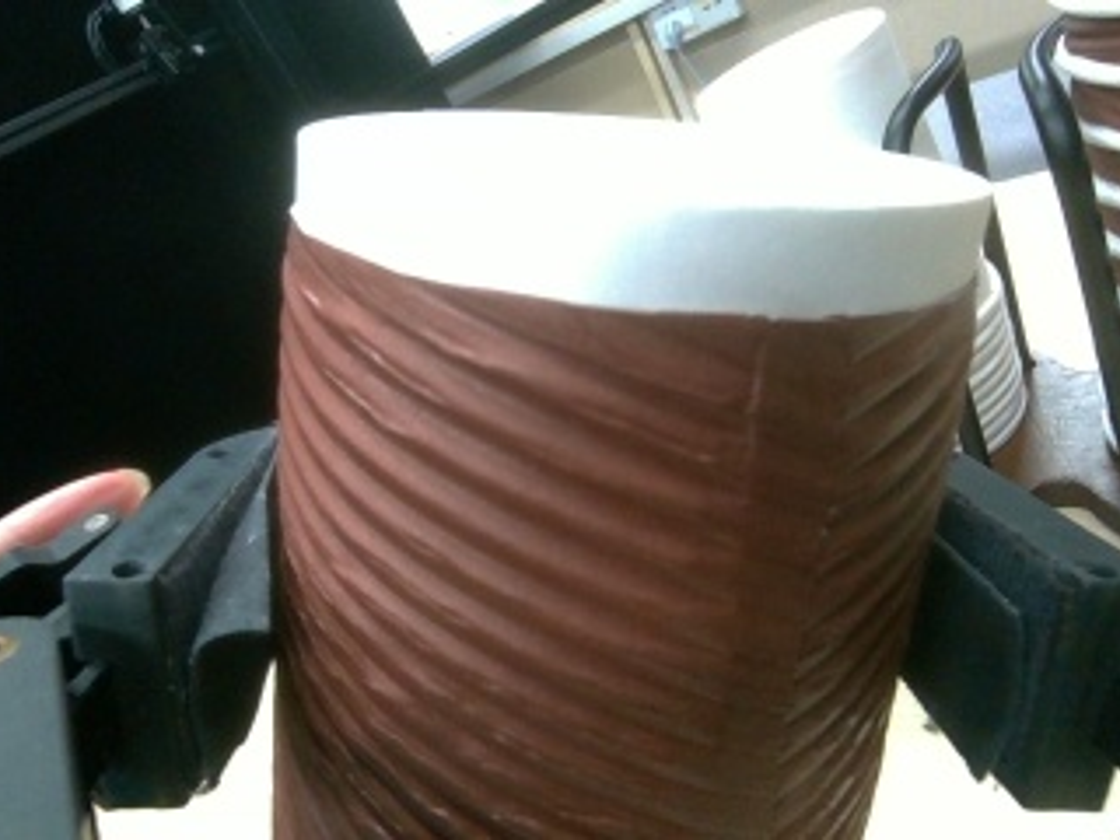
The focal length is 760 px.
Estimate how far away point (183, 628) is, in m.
0.068
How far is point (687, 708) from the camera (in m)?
0.061
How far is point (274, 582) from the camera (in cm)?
7.6
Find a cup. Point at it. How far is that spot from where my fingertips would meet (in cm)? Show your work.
Where the fingertips would meet: pixel (559, 479), depth ≈ 11.2 cm
Cup: pixel (600, 435), depth ≈ 5.5 cm
Ahead = object depth - fingertip depth = 5.5 - 11.2 = -5.7 cm
Right of the fingertips ≈ -0.2 cm
Down from the fingertips ≈ -0.7 cm
Straight-line distance = sqrt(ahead^2 + right^2 + down^2) = sqrt((-5.7)^2 + (-0.2)^2 + (-0.7)^2) = 5.7 cm
